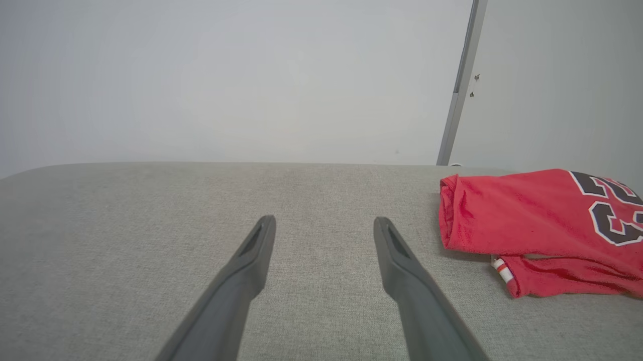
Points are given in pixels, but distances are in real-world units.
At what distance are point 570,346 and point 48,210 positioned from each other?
0.602 m

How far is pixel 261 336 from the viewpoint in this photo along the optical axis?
180 mm

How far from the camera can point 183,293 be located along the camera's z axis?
8.26 inches

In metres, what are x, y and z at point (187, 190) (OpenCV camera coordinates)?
(-0.191, 0.015, 0.355)

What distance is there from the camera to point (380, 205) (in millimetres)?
306

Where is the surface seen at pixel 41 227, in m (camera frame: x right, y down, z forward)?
(-0.363, 0.062, 0.307)

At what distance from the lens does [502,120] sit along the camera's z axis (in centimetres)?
63.3

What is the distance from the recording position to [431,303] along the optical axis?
7.0 centimetres

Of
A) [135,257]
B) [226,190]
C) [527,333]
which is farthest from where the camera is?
[226,190]

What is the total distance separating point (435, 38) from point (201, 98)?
1.717ft

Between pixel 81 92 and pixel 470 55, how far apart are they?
0.906m

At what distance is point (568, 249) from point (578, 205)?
6.1 cm

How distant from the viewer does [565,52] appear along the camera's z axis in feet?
1.799

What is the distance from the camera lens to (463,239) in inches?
8.67

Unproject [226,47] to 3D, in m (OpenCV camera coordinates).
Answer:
(-0.197, -0.279, 0.518)

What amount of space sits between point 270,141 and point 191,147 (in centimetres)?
20.6

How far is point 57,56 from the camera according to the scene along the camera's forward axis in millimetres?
539

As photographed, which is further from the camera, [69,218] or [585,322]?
[69,218]

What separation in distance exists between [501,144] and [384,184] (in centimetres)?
51.1

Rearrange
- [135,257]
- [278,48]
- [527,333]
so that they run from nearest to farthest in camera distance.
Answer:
1. [527,333]
2. [135,257]
3. [278,48]

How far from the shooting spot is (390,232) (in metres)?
0.099

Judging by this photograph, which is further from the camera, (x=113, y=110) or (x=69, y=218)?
(x=113, y=110)
